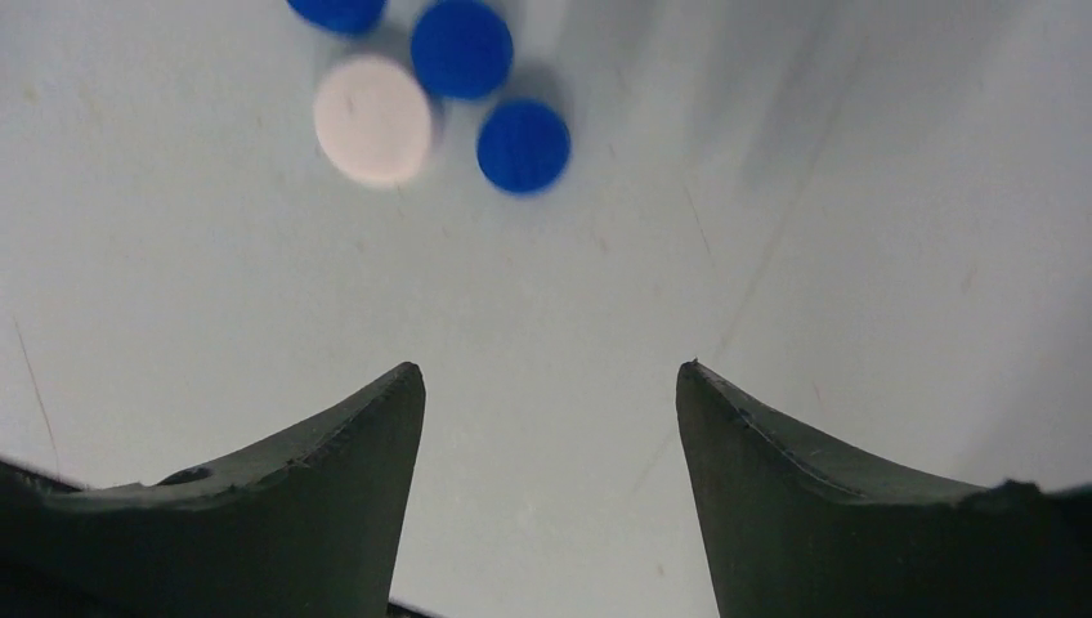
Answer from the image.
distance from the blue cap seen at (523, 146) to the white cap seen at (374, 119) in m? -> 0.048
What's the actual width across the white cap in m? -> 0.038
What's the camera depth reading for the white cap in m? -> 0.175
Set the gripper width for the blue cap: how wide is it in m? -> 0.030
